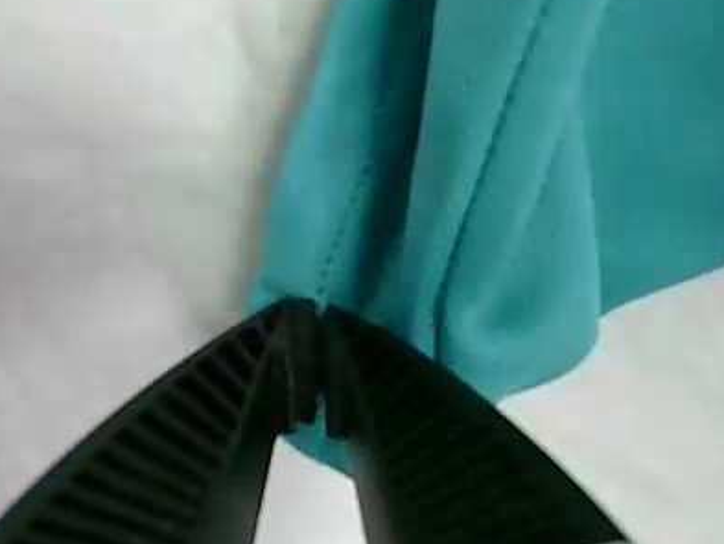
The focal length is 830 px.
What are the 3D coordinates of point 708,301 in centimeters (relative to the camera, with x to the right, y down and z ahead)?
(5.9, 0.5, 14.4)

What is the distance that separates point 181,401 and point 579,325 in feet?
0.216

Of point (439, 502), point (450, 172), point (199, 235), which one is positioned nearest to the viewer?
point (439, 502)

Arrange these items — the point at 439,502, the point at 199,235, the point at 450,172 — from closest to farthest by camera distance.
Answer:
1. the point at 439,502
2. the point at 450,172
3. the point at 199,235

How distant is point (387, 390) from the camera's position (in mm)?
108

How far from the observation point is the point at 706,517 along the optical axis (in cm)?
16.8

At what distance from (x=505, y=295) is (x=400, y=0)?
0.048 metres

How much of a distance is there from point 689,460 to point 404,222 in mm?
76

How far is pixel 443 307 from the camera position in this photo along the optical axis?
128 millimetres

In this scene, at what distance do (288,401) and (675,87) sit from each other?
7.4 cm

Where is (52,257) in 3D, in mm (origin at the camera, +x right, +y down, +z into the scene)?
(-51, -3, 139)

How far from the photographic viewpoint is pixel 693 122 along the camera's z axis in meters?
0.126

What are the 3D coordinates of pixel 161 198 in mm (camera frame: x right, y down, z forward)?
(-32, -12, 133)

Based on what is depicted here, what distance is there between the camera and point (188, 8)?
118 mm

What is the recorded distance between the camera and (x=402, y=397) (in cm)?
10.6

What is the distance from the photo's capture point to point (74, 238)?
0.450 feet

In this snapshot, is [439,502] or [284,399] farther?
[284,399]

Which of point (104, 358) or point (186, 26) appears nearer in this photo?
point (186, 26)

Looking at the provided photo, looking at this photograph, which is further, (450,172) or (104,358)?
(104,358)

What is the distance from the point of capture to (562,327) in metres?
0.134

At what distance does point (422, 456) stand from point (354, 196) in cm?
4.6

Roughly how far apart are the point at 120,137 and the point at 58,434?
0.201 feet

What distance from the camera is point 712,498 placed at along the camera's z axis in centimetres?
16.6
